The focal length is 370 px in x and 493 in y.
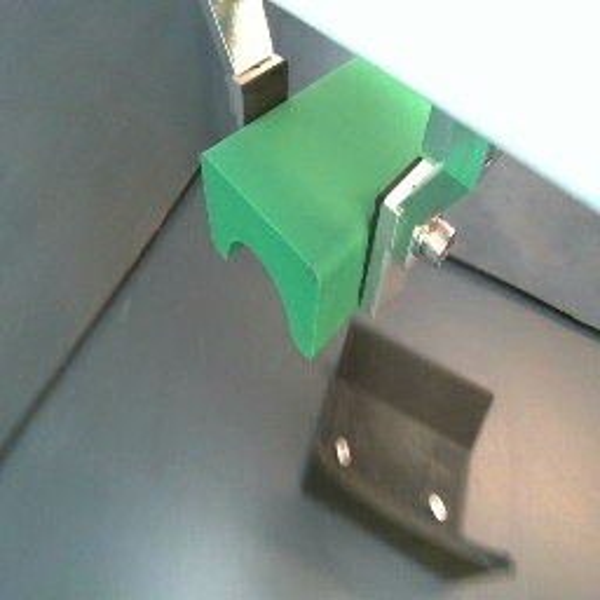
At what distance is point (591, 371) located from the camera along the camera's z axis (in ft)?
1.131

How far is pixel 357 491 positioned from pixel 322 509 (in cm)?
2.9

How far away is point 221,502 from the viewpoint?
10.73 inches

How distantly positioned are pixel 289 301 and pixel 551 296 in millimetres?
350

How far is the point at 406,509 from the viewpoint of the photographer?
274mm

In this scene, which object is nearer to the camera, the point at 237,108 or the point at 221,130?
the point at 237,108

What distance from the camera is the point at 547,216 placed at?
35.7cm

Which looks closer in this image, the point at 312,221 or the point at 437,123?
the point at 437,123

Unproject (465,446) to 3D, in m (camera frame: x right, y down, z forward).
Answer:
(0.140, 0.088, 0.296)

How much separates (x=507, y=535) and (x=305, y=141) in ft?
0.907

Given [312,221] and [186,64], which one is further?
[186,64]

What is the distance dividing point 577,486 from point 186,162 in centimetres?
42.6

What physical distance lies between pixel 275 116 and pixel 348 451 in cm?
20.3

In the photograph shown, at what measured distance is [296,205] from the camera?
124mm

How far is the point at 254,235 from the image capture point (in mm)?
132

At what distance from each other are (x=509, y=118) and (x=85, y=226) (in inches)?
13.21

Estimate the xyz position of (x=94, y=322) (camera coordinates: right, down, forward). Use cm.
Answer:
(-17.7, 1.3, 32.6)

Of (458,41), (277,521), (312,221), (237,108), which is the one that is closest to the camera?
(458,41)

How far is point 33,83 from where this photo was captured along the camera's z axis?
0.964 feet

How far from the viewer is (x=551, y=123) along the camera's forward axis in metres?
0.060

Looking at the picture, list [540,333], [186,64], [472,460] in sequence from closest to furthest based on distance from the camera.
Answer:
1. [472,460]
2. [540,333]
3. [186,64]

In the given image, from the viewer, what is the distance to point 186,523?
265 mm

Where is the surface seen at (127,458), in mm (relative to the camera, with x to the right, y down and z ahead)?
(-127, 90, 281)
